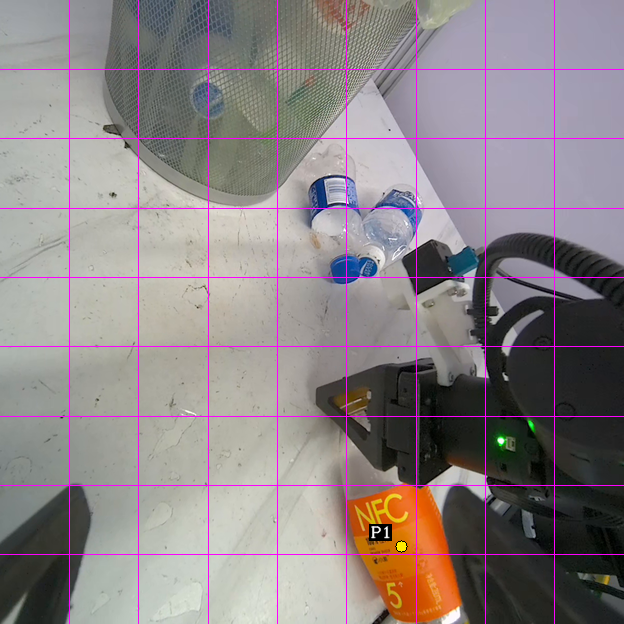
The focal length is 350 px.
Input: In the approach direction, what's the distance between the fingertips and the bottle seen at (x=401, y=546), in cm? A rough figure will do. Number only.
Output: 9
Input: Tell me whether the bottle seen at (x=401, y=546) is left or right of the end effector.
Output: right
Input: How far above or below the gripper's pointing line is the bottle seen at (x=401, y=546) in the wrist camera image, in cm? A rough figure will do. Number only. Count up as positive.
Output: -16
